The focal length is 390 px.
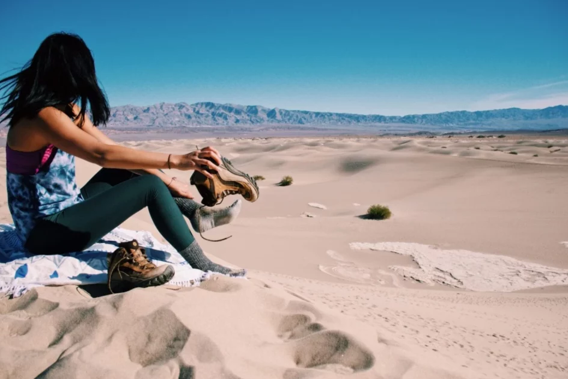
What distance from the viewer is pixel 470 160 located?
18609 mm

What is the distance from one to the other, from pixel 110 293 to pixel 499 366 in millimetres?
2595

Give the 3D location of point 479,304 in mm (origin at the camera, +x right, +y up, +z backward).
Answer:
(2214, -1305, -4358)

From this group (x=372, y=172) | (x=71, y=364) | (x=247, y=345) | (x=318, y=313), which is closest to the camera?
(x=71, y=364)

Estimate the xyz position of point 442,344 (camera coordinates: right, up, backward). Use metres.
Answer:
(1.15, -1.12, -2.78)

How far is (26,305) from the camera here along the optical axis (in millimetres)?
2229

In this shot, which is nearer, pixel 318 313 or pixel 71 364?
pixel 71 364

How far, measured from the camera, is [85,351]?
1.78m

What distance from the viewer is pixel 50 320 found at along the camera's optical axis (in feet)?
6.70

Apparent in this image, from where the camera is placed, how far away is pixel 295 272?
558 centimetres

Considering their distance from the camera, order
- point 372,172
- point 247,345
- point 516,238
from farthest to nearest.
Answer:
point 372,172 > point 516,238 > point 247,345

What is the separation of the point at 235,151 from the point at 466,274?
102 feet

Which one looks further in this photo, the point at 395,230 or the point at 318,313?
the point at 395,230

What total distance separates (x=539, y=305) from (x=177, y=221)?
168 inches

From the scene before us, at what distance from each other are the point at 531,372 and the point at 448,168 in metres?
16.6

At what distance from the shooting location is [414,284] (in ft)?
17.8

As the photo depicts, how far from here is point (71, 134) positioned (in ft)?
7.29

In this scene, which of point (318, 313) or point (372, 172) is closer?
point (318, 313)

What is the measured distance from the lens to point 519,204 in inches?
439

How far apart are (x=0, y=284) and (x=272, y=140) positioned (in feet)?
200

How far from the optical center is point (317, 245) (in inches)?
287

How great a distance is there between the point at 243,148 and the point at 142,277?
34.8 m

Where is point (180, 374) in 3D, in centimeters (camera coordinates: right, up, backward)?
(-47, -84, -173)
